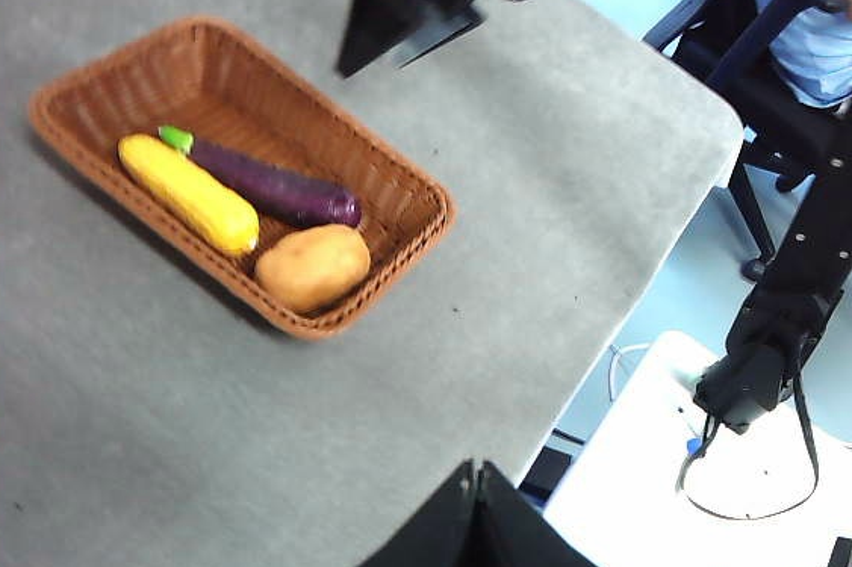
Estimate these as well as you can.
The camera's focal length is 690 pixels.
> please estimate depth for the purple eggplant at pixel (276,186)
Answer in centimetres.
57.6 centimetres
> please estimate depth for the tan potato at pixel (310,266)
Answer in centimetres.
53.3 centimetres
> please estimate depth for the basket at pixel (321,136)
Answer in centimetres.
60.5 centimetres
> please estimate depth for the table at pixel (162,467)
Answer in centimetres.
47.2 centimetres
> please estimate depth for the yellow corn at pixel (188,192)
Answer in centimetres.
53.4 centimetres
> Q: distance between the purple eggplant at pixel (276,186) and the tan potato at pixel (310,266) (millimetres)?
93 millimetres
